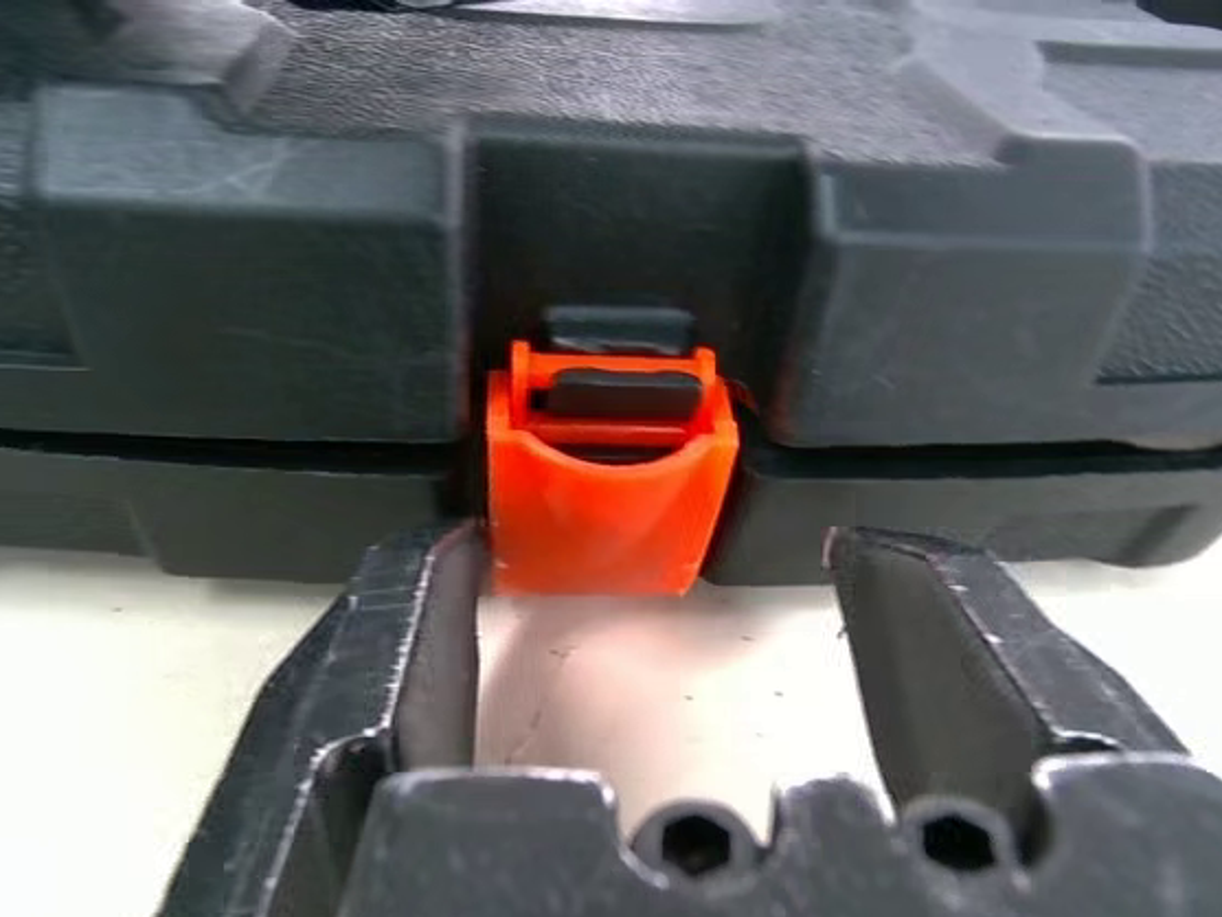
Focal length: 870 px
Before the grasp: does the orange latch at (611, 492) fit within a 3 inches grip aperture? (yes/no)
yes

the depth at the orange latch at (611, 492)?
Looks like 8.9 centimeters.

